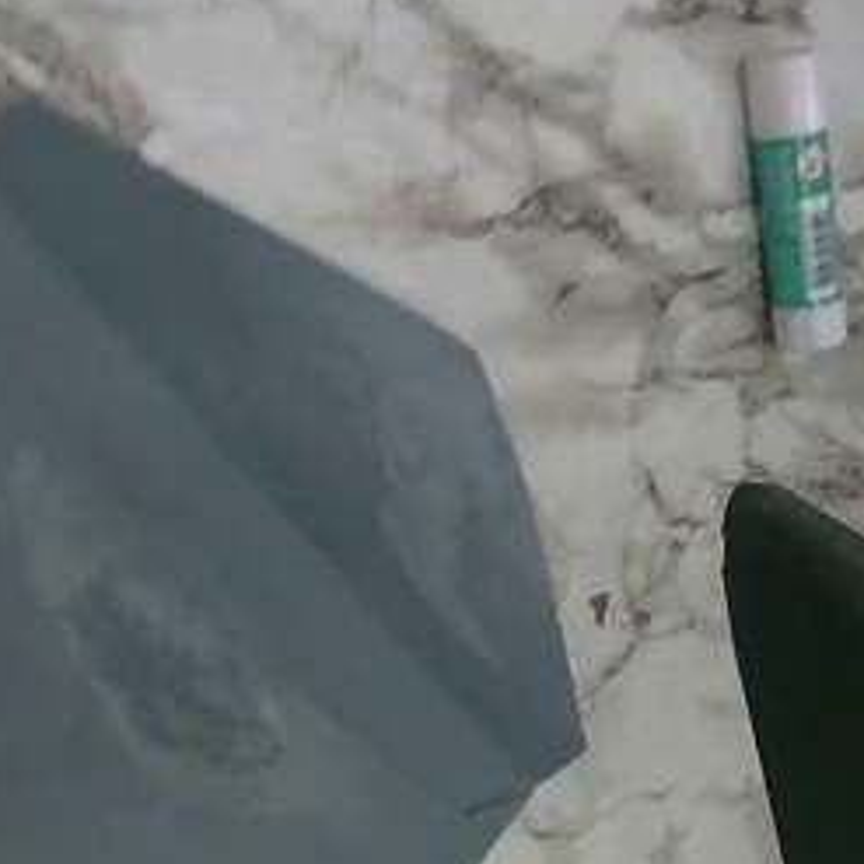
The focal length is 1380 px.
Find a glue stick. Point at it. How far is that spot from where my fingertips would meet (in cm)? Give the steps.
Where the fingertips would meet: at (320, 513), depth ≈ 14.9 cm
Glue stick: at (795, 180), depth ≈ 36.7 cm
Ahead = object depth - fingertip depth = 36.7 - 14.9 = 21.8 cm
Right of the fingertips ≈ 11.7 cm
Down from the fingertips ≈ -6.1 cm
Total distance = √(ahead² + right² + down²) = √(21.8² + 11.7² + (-6.1)²) = 25.5 cm
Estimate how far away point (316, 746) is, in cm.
31.3
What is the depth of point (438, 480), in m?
0.310
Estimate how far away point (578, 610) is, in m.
0.360
